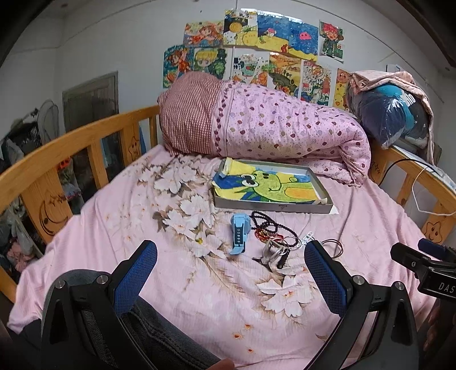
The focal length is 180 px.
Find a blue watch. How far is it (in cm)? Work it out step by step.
Position in the image: (238, 232)
Edge pixels: (239, 254), (241, 213)
Span in the image = sqrt((241 - 239)**2 + (254 - 213)**2) = 41 px
Physical span ~ 8.4 cm
Depth = focal length * physical span / span in the image = 180 * 8.4 / 41 = 36.9 cm
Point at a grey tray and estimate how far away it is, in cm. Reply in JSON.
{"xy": [273, 205], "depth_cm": 45.3}
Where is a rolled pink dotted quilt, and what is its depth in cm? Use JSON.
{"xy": [270, 128], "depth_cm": 61.2}
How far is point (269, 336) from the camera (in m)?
0.192
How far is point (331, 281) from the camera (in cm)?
6.8
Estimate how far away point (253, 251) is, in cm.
34.6
